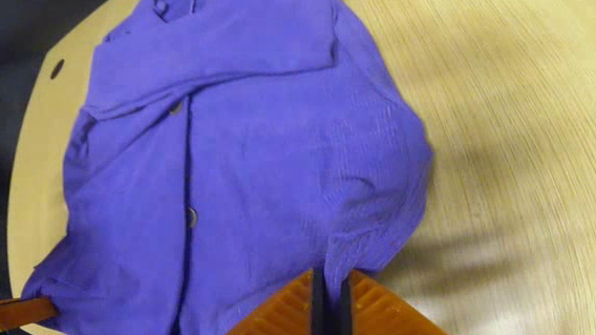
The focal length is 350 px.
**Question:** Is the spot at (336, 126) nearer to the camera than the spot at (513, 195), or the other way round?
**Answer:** the spot at (513, 195)

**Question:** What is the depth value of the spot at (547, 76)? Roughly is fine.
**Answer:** 19 centimeters

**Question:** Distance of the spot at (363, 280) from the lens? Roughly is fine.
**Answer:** 14 centimeters

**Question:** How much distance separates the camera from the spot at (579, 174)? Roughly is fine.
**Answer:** 17 centimeters

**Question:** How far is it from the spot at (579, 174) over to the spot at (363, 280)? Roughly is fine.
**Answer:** 17 centimeters

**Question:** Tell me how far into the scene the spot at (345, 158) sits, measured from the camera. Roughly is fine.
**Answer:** 22 centimeters

